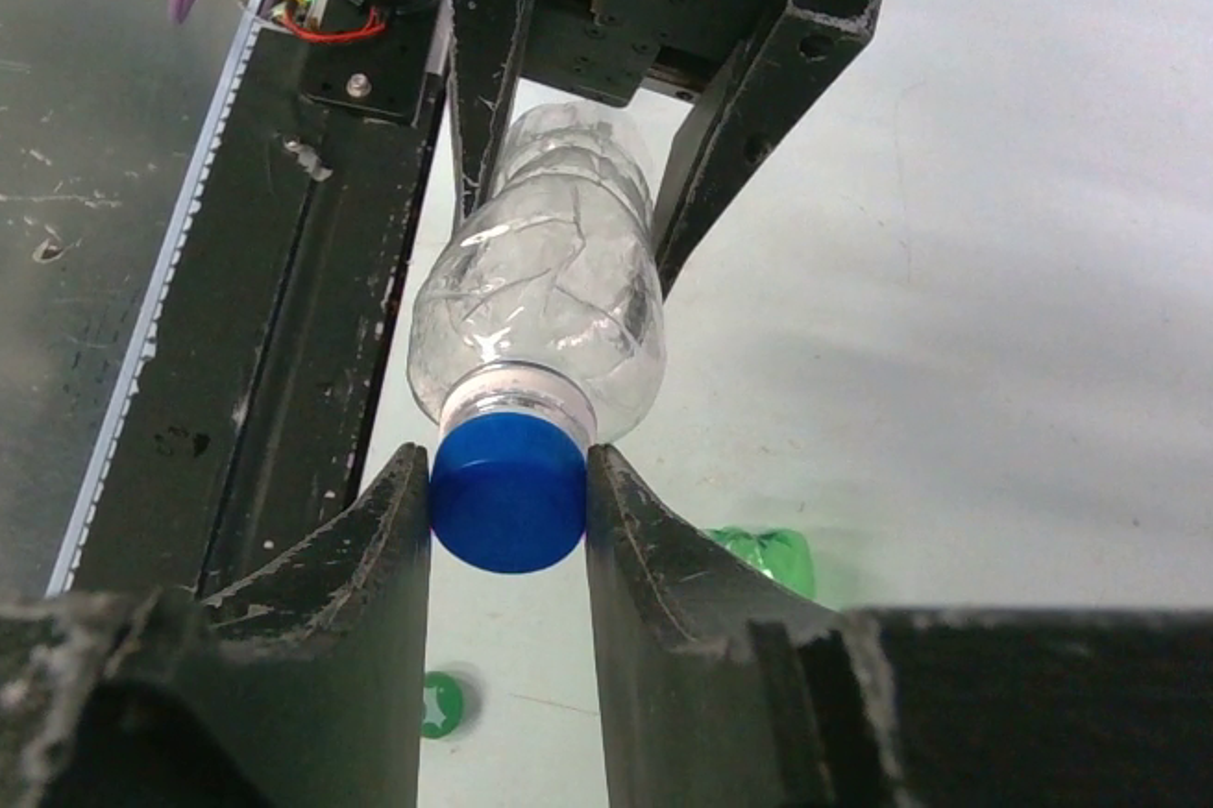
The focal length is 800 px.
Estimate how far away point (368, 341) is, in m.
0.441
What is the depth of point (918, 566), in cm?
44.4
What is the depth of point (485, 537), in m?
0.138
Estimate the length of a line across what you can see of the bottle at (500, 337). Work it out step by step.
Physical size ≈ 6.1 cm
Edges: (411, 337), (661, 337)
Size in the image = 661 − 411 = 250 px
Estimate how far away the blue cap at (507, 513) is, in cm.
14.1
